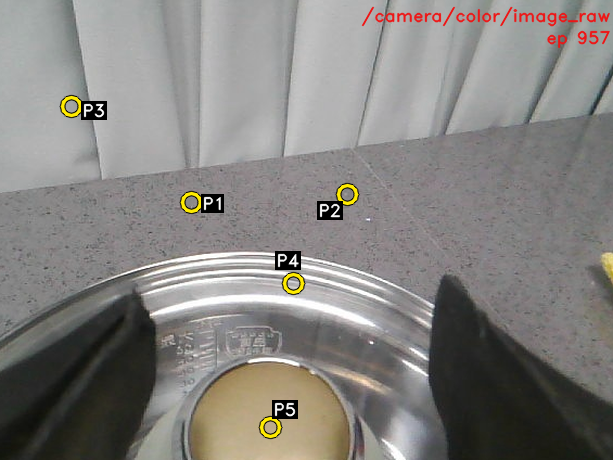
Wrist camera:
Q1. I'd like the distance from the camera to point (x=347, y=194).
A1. About 540 millimeters

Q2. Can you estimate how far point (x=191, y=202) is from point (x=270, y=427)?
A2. About 396 millimeters

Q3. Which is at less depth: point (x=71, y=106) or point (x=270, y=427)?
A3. Point (x=270, y=427)

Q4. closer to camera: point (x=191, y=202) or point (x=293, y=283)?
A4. Point (x=293, y=283)

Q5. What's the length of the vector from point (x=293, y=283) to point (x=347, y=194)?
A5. About 295 millimeters

